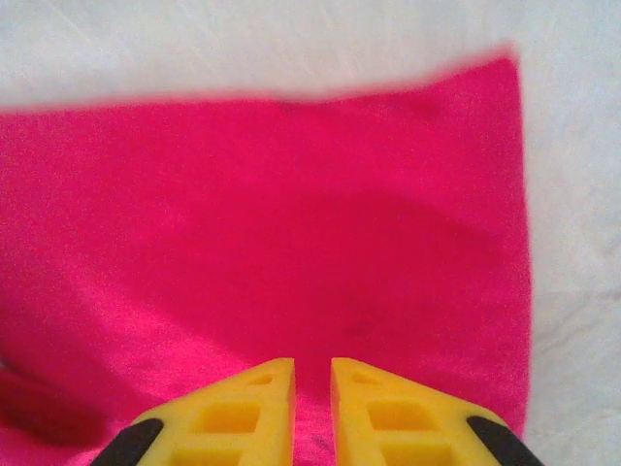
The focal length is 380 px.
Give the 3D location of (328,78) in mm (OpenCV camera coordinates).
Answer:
(8, -55, 133)

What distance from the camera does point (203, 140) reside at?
14.5cm

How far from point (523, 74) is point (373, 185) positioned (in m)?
0.06

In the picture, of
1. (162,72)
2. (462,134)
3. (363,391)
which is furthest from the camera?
(162,72)

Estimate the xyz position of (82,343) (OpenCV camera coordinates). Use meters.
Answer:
(-0.101, 0.049, 0.171)

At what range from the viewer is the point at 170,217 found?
0.505 ft

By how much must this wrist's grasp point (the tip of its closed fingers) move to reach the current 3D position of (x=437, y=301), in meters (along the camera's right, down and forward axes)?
(0.047, -0.010, 0.049)

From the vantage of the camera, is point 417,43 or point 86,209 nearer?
point 417,43

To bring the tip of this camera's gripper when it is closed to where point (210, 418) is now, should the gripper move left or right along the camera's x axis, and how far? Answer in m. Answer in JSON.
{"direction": "left", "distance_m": 0.019}

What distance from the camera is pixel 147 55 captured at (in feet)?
0.48

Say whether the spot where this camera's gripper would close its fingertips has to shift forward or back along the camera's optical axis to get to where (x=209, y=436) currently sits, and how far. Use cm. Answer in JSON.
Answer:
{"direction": "back", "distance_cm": 3.4}

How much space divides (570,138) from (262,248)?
112 millimetres

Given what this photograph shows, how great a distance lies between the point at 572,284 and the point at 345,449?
112 millimetres

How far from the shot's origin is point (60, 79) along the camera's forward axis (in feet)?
0.51

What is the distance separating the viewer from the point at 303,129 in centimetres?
13.6

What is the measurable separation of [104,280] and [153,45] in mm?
99

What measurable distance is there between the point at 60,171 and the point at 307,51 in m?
0.11

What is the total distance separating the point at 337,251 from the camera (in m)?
0.14

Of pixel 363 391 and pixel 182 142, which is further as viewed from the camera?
pixel 182 142

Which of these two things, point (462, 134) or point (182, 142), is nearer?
point (462, 134)

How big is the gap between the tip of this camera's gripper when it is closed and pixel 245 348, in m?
0.07

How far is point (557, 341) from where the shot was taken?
140mm

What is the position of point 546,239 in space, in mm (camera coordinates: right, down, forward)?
(84, 2, 131)

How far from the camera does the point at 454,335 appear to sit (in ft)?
0.47

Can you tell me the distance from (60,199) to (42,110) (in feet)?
0.12

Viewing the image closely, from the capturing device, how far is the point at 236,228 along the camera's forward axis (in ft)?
0.49

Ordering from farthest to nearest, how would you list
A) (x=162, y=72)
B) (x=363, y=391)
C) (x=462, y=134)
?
(x=162, y=72) → (x=462, y=134) → (x=363, y=391)
